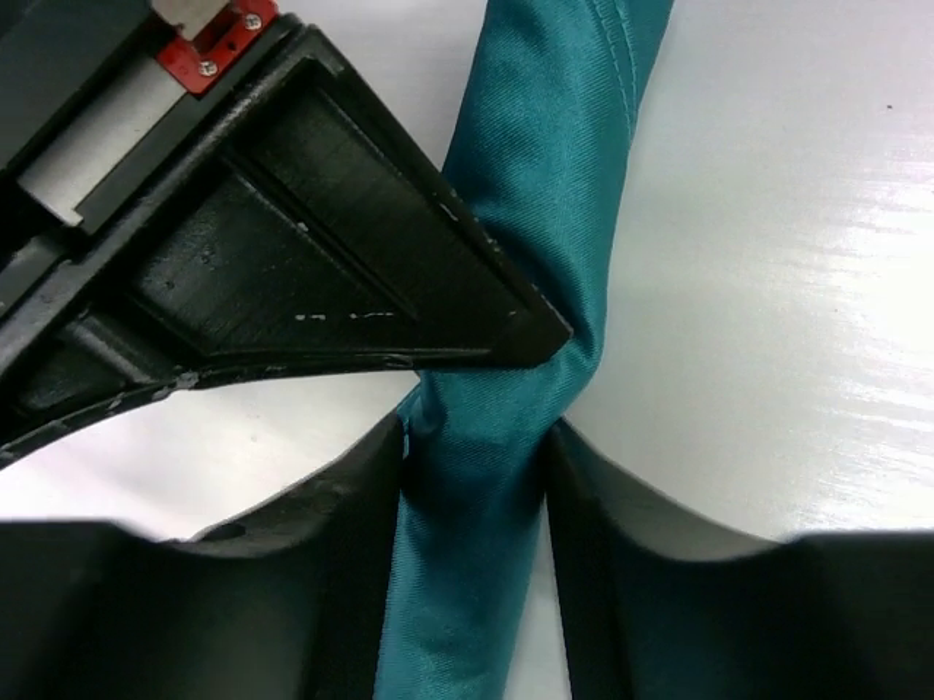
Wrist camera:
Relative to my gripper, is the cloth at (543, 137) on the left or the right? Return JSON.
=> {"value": "right"}
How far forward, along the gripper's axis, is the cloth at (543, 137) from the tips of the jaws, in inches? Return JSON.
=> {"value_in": 1.3}
